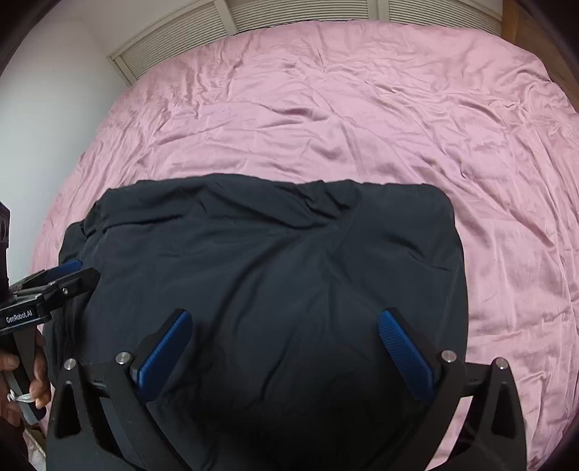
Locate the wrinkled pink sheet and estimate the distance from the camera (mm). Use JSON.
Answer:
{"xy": [362, 108], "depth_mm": 313}

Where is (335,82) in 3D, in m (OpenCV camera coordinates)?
(0.096, -0.321, 0.354)

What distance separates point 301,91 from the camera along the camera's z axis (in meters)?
0.35

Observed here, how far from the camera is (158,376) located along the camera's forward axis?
65 millimetres

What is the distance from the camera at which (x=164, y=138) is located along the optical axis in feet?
1.25

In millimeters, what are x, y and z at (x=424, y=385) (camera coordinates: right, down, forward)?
(49, 51, 56)

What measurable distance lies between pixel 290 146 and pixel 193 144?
0.610 feet

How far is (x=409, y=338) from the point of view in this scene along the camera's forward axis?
0.08 metres

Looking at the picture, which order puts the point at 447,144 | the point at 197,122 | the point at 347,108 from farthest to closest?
the point at 197,122 → the point at 347,108 → the point at 447,144

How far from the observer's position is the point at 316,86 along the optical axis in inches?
13.94

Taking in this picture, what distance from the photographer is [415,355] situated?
0.07 meters

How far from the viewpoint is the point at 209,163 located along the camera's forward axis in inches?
12.68

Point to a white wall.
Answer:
(47,108)

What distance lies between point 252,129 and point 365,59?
0.36 m

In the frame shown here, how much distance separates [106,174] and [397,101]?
0.67 metres

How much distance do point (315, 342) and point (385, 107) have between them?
385mm

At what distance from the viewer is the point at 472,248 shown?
0.653 feet

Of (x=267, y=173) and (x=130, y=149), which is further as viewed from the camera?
(x=130, y=149)

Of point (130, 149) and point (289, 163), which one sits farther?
point (130, 149)
